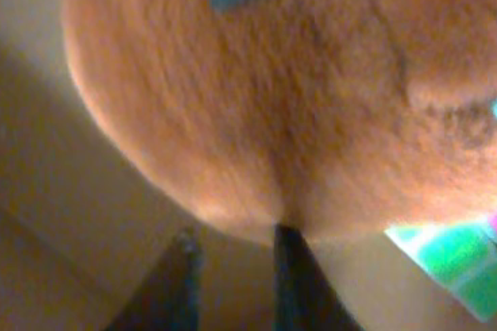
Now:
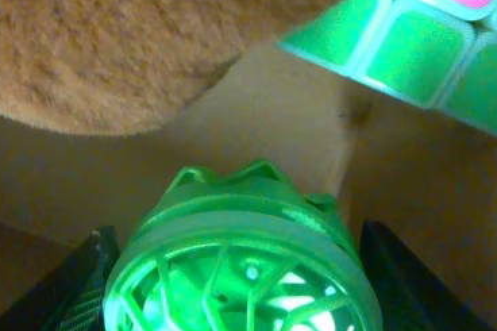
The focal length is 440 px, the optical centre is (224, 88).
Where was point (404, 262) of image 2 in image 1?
on the gripper
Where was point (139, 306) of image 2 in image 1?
out of view
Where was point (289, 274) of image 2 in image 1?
out of view
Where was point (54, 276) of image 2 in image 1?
on the gripper
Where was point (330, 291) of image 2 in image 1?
out of view
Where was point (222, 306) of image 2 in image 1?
out of view
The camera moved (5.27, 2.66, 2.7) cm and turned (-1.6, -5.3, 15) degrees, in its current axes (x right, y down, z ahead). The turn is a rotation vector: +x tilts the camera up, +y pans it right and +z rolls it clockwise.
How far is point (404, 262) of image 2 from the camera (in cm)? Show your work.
In image 1: it moves with the camera, so can't triangulate
Depth: about 7.4 cm
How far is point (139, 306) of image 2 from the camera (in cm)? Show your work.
In image 1: out of view, so can't triangulate
Depth: about 7.6 cm
